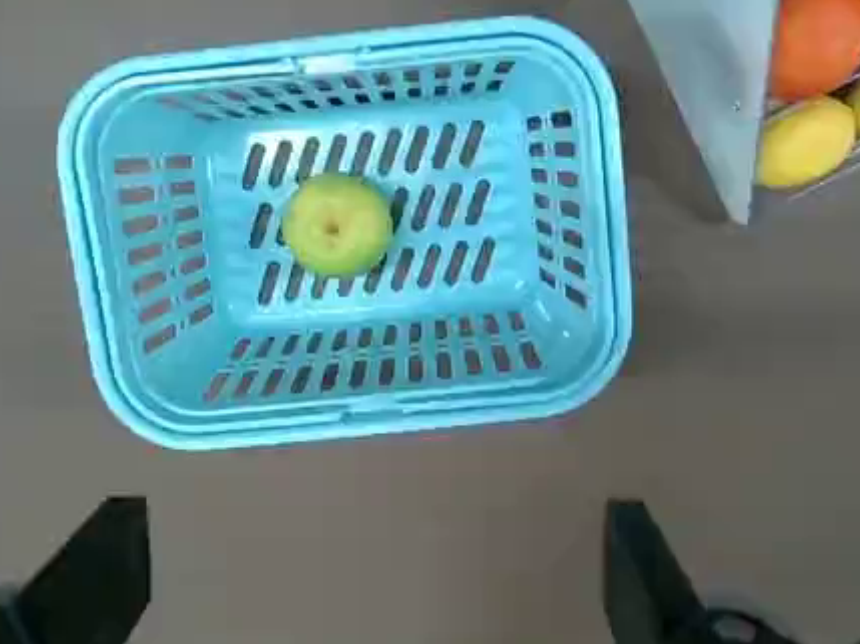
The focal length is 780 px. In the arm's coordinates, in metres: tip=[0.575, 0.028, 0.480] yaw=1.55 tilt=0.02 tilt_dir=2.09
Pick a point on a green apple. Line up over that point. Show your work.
Green apple: pixel (335, 227)
Going straight down, the gripper lands at: (414, 252)
Offset right in the image ≈ -0.056 m
Offset up in the image ≈ 0.026 m
Image right, in the arm's axes = (cos(yaw), sin(yaw)) = (cos(1.55), sin(1.55)) = (0.021, 1.000)
Image up, in the arm's axes = (-sin(yaw), cos(yaw)) = (-1.000, 0.021)
Move = offset right * image right + offset up * image up = -0.056 * (0.021, 1.000) + 0.026 * (-1.000, 0.021) = (-0.027, -0.055) m
New position = tip + move = (0.575, 0.028) + (-0.027, -0.055) = (0.548, -0.027) m
Distance to move = sqrt((-0.027)^2 + (-0.055)^2) = 0.061 m
Lined up to begin with (within 0.02 m)? 0.061 >= 0.02, so no
